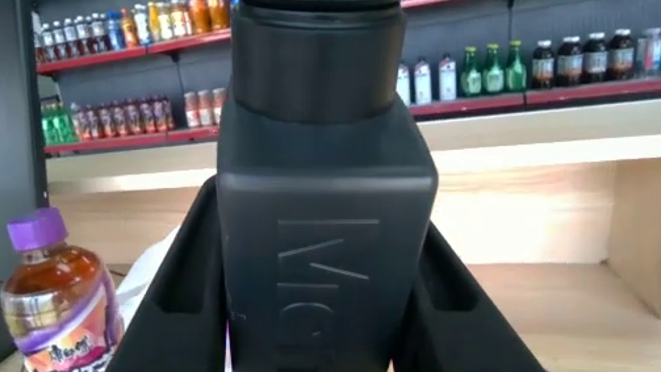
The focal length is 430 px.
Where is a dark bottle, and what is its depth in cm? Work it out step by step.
Position in the image: (594, 47)
Endpoints: (595, 33), (595, 82)
Apparent size = 82 − 33 = 49 px
Actual size ≈ 16.3 cm
Distance from the camera = focal length × actual size / apparent size = 430 × 16.3 / 49 = 143.0 cm
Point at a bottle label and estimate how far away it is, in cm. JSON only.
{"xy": [68, 350], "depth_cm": 21.6}
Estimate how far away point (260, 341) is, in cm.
8.8
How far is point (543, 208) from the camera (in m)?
0.449
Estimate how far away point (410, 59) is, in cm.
176.2
